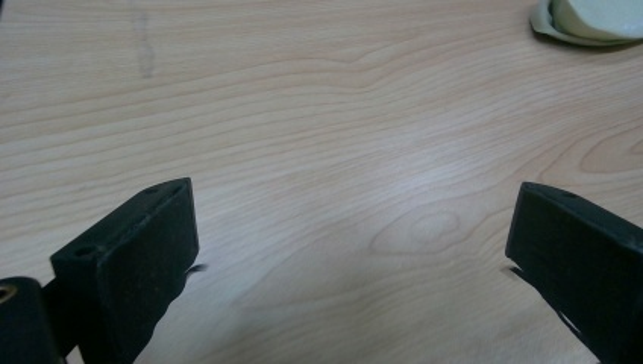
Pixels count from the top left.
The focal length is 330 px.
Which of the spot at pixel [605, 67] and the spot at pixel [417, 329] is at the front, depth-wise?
the spot at pixel [417, 329]

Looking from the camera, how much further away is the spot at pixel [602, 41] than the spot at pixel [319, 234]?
9.8 centimetres

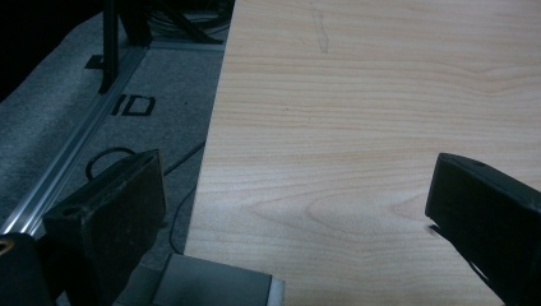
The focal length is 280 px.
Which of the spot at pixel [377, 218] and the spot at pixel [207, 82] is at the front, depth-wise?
the spot at pixel [377, 218]

